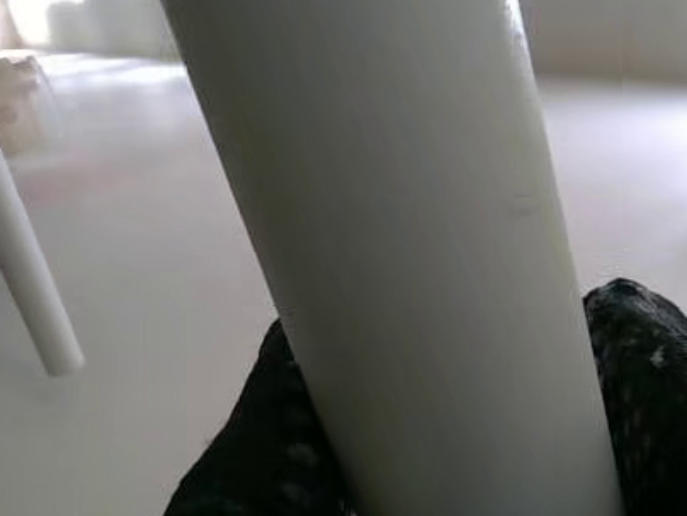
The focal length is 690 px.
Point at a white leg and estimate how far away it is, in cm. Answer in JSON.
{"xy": [342, 7], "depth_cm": 5.5}
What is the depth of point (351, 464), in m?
0.068
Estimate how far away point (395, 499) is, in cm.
6.7
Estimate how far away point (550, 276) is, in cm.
6.4
